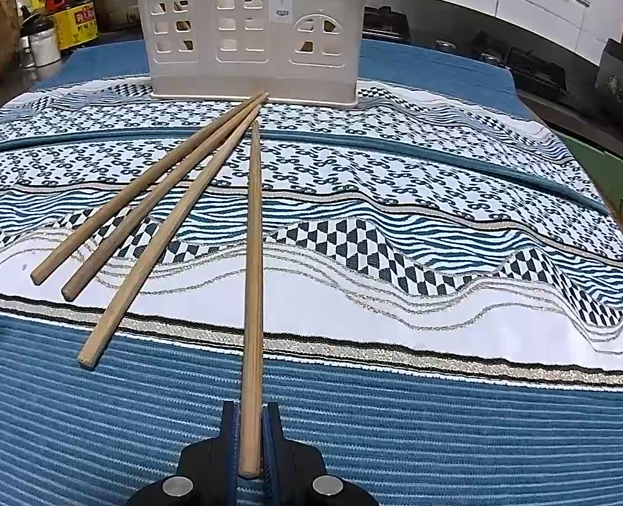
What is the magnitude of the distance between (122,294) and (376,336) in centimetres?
10.9

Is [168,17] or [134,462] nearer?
[134,462]

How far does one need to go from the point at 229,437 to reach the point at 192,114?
0.872 ft

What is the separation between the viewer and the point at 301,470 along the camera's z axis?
0.081m

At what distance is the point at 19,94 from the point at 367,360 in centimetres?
67.3

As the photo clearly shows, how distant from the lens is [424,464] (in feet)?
0.373

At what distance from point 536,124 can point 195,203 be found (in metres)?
0.390

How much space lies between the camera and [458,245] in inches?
7.75

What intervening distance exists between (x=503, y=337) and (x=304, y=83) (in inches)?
9.76

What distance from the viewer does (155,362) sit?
0.432 feet

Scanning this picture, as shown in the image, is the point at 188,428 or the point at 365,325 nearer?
the point at 188,428

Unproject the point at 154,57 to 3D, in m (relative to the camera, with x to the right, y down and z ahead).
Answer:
(-0.132, -0.186, 0.294)

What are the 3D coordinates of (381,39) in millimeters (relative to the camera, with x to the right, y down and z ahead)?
(170, -471, 732)

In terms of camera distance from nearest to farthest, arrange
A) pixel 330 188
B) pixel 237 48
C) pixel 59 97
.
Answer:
pixel 330 188 → pixel 237 48 → pixel 59 97

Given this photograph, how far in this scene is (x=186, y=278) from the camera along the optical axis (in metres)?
0.163

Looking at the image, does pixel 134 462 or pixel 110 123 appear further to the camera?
pixel 110 123

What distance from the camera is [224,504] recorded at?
2.52 inches

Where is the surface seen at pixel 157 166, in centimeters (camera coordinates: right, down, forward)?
(-9.3, -5.6, 21.9)

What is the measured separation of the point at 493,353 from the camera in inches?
5.92

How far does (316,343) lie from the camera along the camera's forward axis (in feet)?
0.476

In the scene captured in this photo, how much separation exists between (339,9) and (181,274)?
0.785 ft

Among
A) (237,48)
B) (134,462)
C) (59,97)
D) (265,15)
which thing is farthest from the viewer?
(59,97)

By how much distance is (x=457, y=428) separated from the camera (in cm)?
12.5
